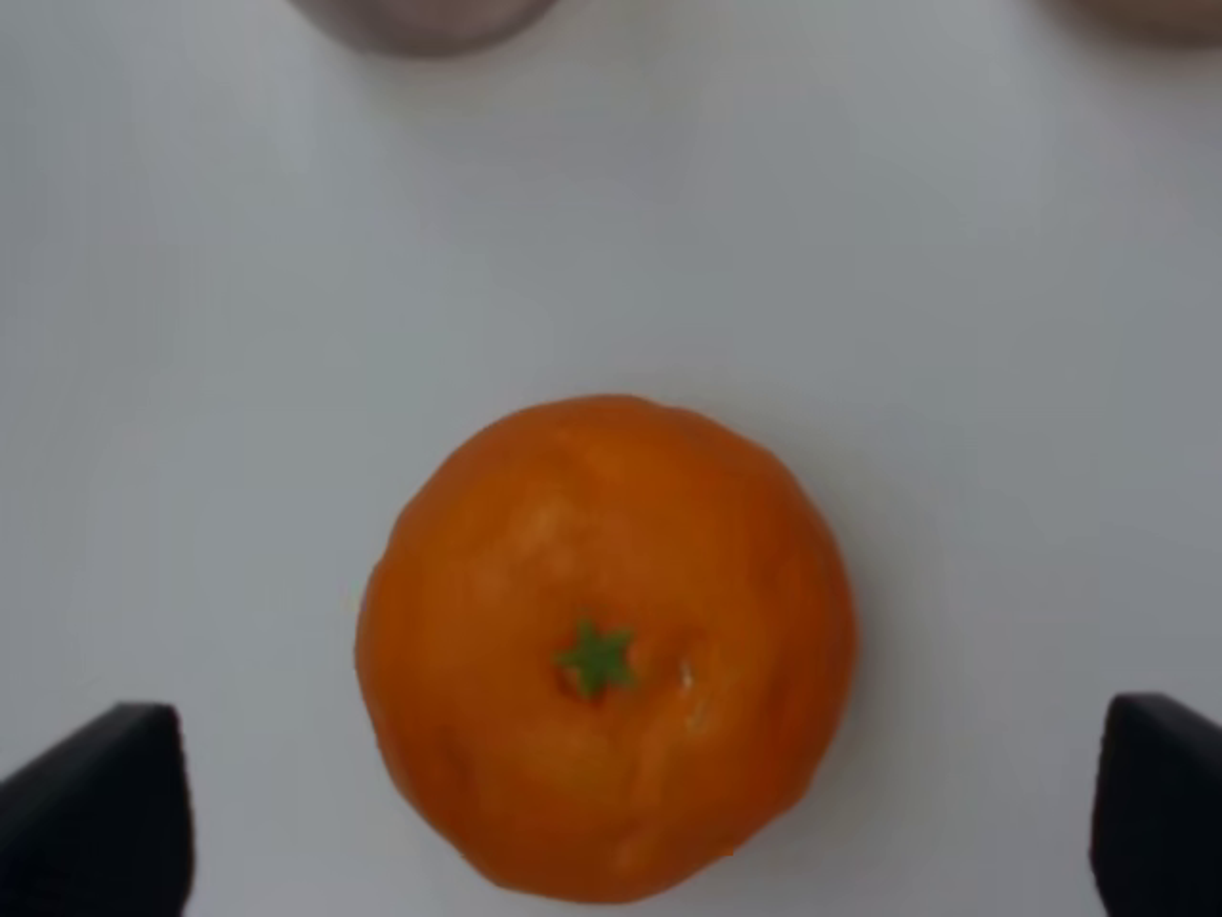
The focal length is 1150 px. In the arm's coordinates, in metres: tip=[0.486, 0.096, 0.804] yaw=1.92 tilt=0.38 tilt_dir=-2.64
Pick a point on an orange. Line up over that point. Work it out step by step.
Orange: pixel (608, 635)
Going straight down, the gripper lands at: (656, 704)
Gap right in the image ≈ -0.007 m
Gap up in the image ≈ 0.008 m
Image right, in the arm's axes = (cos(yaw), sin(yaw)) = (cos(1.92), sin(1.92)) = (-0.342, 0.940)
Image up, in the arm's axes = (-sin(yaw), cos(yaw)) = (-0.940, -0.342)
Move = gap right * image right + gap up * image up = -0.007 * (-0.342, 0.940) + 0.008 * (-0.940, -0.342) = (-0.005, -0.009) m
Target = tip + move = (0.486, 0.096) + (-0.005, -0.009) = (0.481, 0.087) m
Length of the move = sqrt((-0.005)^2 + (-0.009)^2) = 0.010 m
Lined up before moving (within 0.02 m)? 0.010 < 0.02, so yes
